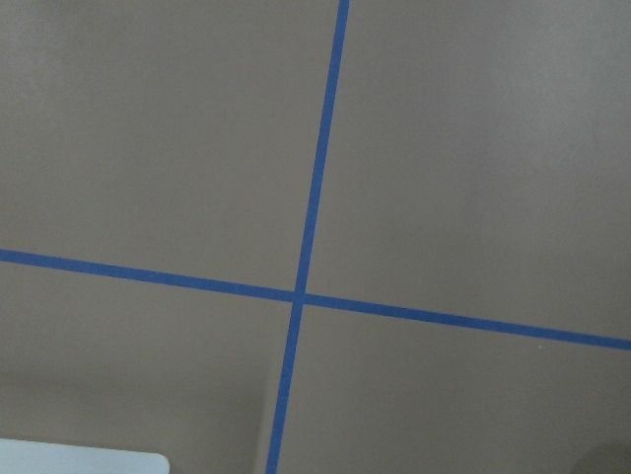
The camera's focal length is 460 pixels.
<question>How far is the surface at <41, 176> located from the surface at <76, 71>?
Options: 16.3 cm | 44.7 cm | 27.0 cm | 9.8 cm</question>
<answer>9.8 cm</answer>
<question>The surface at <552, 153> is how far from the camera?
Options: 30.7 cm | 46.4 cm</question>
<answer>46.4 cm</answer>
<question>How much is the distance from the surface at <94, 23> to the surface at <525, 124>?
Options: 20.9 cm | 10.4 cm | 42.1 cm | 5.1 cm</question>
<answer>42.1 cm</answer>
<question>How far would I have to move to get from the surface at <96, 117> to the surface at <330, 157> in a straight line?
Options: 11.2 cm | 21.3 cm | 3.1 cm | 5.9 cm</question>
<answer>21.3 cm</answer>
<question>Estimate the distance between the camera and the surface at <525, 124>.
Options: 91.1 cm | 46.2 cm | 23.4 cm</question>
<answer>46.2 cm</answer>
